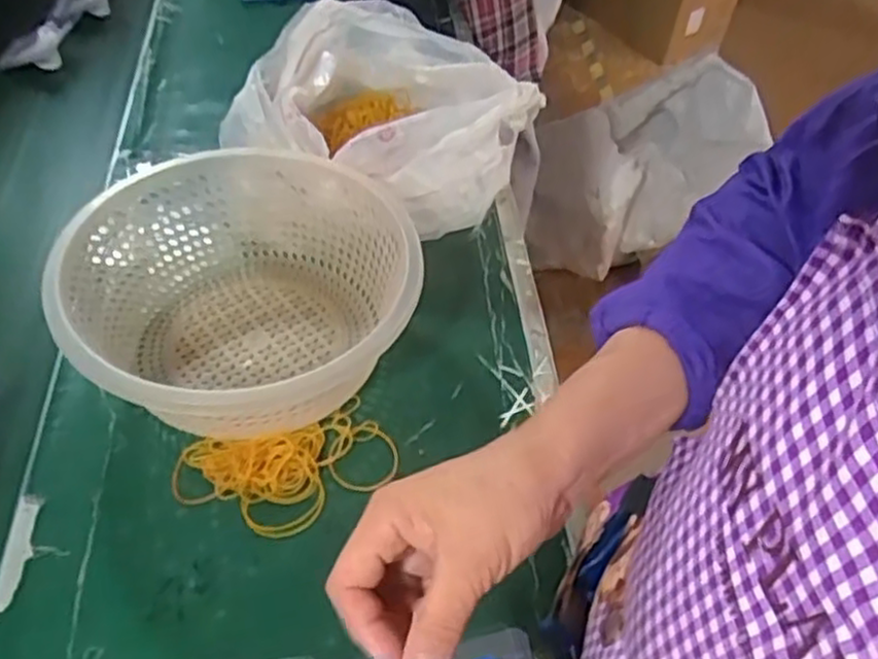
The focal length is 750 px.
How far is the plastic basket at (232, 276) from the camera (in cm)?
60.5
